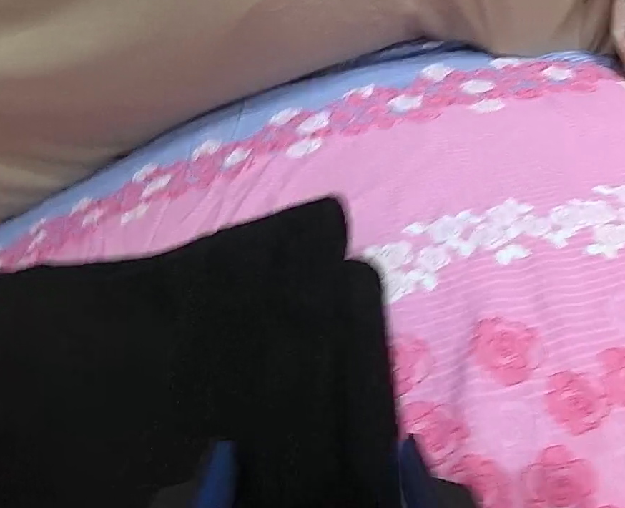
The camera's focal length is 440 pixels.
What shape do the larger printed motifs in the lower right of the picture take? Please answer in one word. Flowers
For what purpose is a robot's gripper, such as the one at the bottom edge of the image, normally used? It is normally used to grasp and hold objects.
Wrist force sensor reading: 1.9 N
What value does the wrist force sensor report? 1.9 N
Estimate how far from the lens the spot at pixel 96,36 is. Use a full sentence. From the lens, the spot at pixel 96,36 is about 42.2 cm away.
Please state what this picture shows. The picture shows a folded black cloth lying on a patterned pink and blue fabric, with a beige surface along the top and the dark tips of a gripper at the bottom edge.
